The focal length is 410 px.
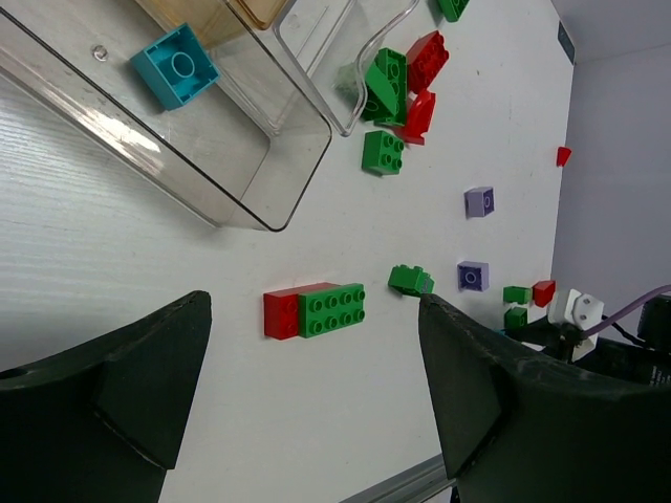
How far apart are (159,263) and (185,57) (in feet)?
0.383

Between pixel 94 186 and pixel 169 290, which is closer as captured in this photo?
pixel 94 186

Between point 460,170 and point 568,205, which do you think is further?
point 568,205

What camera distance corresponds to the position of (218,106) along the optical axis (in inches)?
10.29

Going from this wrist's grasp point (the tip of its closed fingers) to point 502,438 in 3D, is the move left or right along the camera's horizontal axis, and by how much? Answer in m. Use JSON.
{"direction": "right", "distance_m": 0.039}

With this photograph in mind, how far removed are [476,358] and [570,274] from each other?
85.0 cm

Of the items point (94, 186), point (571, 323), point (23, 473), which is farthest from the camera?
point (571, 323)

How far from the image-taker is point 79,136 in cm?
20.8

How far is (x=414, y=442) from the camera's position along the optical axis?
1.538 feet

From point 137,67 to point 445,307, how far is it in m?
0.199

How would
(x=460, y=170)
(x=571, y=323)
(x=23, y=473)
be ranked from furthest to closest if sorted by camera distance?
1. (x=460, y=170)
2. (x=571, y=323)
3. (x=23, y=473)

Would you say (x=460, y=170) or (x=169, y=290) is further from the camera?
(x=460, y=170)

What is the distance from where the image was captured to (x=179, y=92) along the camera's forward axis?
8.85 inches

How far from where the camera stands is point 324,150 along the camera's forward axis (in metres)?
0.248

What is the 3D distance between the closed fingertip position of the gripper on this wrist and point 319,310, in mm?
150

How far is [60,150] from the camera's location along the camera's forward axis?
20.3 cm

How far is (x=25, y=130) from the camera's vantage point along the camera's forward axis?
0.632 feet

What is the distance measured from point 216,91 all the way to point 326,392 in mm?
253

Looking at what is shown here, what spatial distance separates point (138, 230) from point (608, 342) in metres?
0.525

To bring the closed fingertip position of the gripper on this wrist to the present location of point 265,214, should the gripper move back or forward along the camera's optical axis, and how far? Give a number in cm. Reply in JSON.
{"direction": "forward", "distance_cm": 10.0}

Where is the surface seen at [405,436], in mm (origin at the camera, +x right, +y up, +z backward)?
(86, -200, -453)

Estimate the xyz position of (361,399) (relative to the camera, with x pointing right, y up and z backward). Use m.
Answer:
(0.032, -0.138, -0.392)

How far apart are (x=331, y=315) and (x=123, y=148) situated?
0.587ft

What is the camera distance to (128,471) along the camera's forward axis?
0.294 feet

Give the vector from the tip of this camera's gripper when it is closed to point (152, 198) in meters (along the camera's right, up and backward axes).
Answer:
(-0.096, 0.050, -0.088)

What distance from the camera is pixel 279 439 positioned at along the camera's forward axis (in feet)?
1.054

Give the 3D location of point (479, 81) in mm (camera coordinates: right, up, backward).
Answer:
(191, 219, -512)
